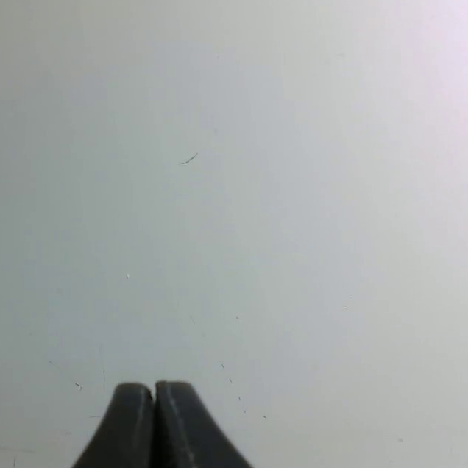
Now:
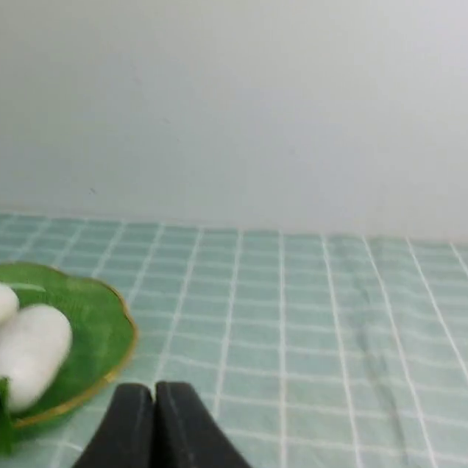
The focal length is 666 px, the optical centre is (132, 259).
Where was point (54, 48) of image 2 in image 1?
[158, 362]
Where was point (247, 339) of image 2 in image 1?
out of view
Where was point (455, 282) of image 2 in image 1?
out of view
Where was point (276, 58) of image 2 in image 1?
[367, 354]
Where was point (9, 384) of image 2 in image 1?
out of view
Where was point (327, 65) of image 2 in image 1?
[418, 356]
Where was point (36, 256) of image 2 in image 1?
out of view
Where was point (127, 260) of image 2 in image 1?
out of view
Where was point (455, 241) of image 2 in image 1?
out of view
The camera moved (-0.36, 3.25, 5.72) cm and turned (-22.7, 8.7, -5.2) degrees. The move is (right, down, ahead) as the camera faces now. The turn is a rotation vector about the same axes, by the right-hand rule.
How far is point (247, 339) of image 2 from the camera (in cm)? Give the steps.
Same point in image 1: out of view, so can't triangulate
Estimated depth: about 56.5 cm
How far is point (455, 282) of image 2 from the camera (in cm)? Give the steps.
Same point in image 1: out of view, so can't triangulate
Estimated depth: about 65.8 cm
